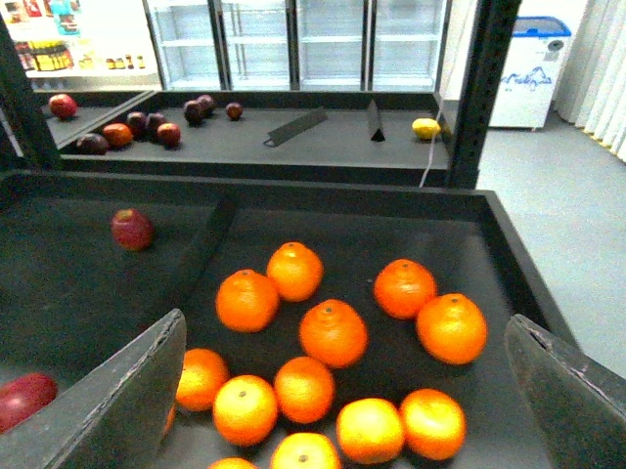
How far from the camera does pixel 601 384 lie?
72 millimetres

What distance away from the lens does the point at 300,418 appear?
1.518 ft

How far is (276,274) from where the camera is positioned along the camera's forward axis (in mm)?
654

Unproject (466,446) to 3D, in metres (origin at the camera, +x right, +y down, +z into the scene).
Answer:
(0.181, 0.245, 0.456)

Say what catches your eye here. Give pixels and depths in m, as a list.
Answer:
- dark upright post [478,88]: 0.785 m

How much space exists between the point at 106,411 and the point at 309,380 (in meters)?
0.434

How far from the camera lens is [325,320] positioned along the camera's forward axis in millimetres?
534

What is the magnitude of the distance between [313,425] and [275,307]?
0.194m

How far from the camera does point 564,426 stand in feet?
0.260

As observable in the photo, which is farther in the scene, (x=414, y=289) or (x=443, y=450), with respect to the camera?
(x=414, y=289)

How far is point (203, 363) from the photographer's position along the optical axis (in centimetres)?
50.3

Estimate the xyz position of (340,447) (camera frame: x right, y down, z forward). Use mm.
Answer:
(33, 244, 454)

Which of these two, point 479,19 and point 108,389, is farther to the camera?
point 479,19

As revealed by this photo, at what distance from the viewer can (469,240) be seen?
82.9cm

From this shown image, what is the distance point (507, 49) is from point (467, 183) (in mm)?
291

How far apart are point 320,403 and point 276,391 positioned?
2.29 inches

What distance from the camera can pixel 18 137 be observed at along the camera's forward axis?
40.99 inches
